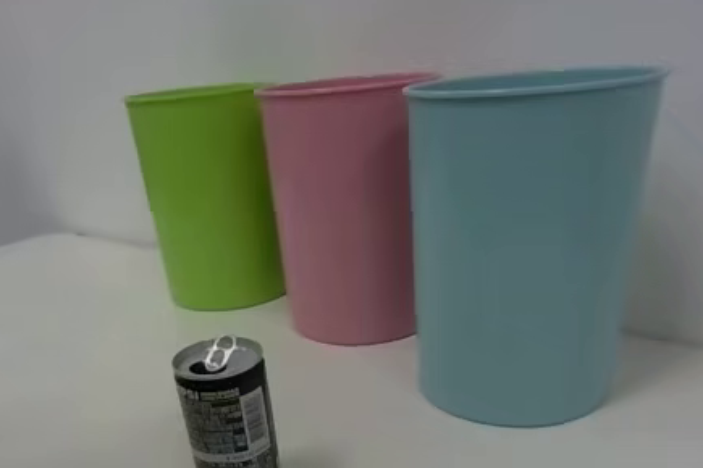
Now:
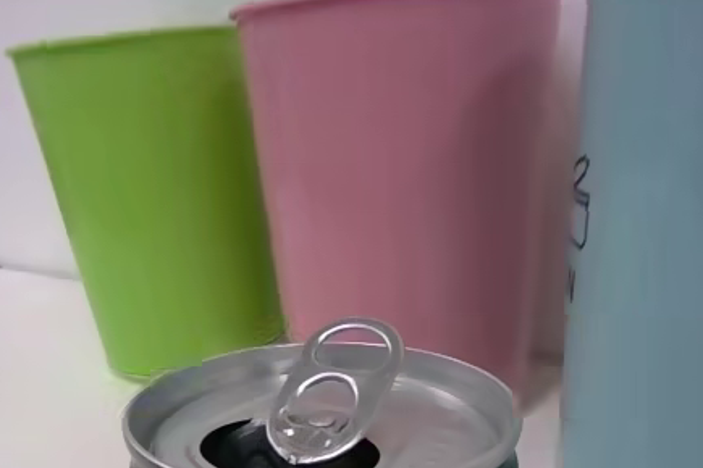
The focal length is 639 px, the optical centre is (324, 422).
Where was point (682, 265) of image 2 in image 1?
[436, 235]
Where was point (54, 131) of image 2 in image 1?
[149, 150]
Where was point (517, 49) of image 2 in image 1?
[403, 122]
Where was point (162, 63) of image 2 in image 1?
[216, 113]
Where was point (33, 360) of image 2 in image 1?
[120, 298]
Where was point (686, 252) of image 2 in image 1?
[436, 229]
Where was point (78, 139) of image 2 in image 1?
[163, 156]
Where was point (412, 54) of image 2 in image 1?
[346, 126]
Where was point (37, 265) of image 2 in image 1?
[114, 235]
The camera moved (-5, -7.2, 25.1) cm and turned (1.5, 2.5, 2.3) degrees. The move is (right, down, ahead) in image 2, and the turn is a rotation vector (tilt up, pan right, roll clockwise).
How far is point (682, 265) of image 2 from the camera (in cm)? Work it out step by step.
In image 1: (436, 235)
Lens distortion: small
Without the rotation = (436, 235) rotated by (-1.5, -2.5, -2.3) degrees = (400, 250)
Parallax in x = 400 − 682 = -282 px
Pixels from centre = 400 − 324 = 76 px
Depth = (focal length × move right − pixels from centre × move ahead) ÷ parallax = (639 × (-5) − 76 × 25.1) ÷ (-282) = (-3195 − 1907.6) ÷ (-282) = -5102.6 ÷ (-282) = 18.1 cm
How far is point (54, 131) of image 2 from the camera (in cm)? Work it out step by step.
In image 1: (149, 150)
Lens distortion: small
Without the rotation = (149, 150) rotated by (-1.5, -2.5, -2.3) degrees = (110, 174)
Parallax in x = 110 − 54 = 56 px
Pixels from centre = 110 − 324 = -214 px
Depth = (focal length × move right − pixels from centre × move ahead) ÷ parallax = (639 × (-5) − (-214) × 25.1) ÷ 56 = (-3195 − (-5371.4)) ÷ 56 = 2176.4 ÷ 56 = 38.9 cm
